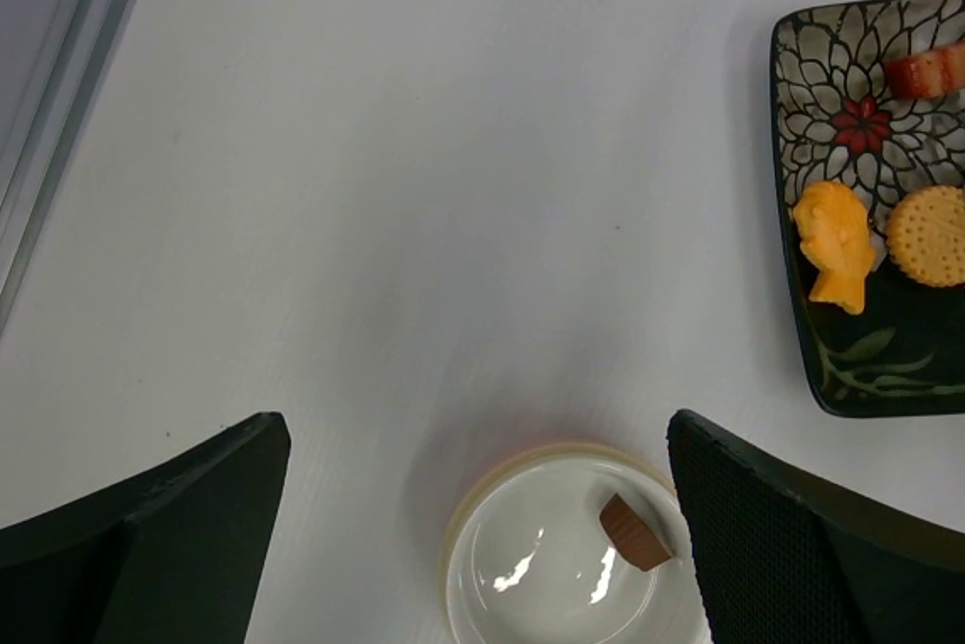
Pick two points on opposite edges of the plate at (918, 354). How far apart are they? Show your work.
Real size ≈ 19.2 cm
Opposite edges: (885, 0), (885, 415)
Apparent size = 415 - 0 = 415 px
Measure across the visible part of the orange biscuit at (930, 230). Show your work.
Real size ≈ 4.7 cm
Opposite edges: (913, 195), (957, 284)
Apparent size = sqrt((957 - 913)^2 + (284 - 195)^2) = 99 px
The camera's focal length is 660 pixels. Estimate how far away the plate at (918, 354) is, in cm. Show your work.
Distance from the camera = focal length * real size / apparent size = 660 * 19.2 / 415 = 30.5 cm
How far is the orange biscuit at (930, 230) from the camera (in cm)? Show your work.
Distance from the camera = focal length * real size / apparent size = 660 * 4.7 / 99 = 31.3 cm
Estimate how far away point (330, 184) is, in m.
0.33
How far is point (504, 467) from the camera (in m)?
0.31
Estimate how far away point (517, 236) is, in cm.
32.6
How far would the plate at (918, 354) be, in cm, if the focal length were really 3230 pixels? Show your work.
Distance from the camera = focal length * real size / apparent size = 3230 * 19.2 / 415 = 149.4 cm
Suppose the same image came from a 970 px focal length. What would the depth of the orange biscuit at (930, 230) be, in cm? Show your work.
Distance from the camera = focal length * real size / apparent size = 970 * 4.7 / 99 = 46.1 cm
